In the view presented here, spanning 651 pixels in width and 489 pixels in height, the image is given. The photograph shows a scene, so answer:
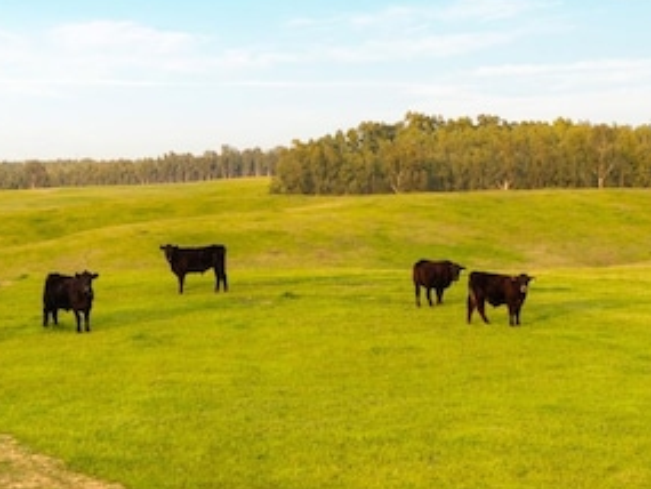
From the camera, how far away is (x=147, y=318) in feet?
137

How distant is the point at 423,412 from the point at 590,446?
4.49 meters

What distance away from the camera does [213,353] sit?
35.5m

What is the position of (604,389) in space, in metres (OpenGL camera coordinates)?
(7.28, -3.86, -29.99)

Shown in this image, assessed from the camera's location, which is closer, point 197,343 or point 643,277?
point 197,343

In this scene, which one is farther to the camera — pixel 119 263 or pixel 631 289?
pixel 119 263

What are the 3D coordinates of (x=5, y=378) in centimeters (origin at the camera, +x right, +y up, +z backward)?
(-977, -409, -3268)

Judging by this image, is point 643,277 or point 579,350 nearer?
point 579,350

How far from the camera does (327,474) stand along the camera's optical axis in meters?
23.4

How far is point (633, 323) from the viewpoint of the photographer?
132 feet

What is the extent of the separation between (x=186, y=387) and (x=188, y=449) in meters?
5.55

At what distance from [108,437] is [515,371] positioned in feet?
40.4

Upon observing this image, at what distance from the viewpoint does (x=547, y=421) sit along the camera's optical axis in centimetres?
2677

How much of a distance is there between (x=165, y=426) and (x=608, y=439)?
10381 millimetres

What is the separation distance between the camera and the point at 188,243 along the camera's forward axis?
77.8 meters

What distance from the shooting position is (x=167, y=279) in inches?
2122

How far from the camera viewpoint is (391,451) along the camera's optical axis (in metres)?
24.7

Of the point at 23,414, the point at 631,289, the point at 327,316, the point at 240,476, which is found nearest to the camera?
the point at 240,476

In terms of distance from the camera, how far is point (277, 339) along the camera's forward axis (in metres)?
37.5

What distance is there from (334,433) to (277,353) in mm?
9521

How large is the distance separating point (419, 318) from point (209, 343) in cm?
842

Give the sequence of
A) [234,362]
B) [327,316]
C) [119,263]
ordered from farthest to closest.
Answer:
[119,263], [327,316], [234,362]

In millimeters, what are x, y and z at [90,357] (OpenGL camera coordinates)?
(-7636, -3678, -35051)
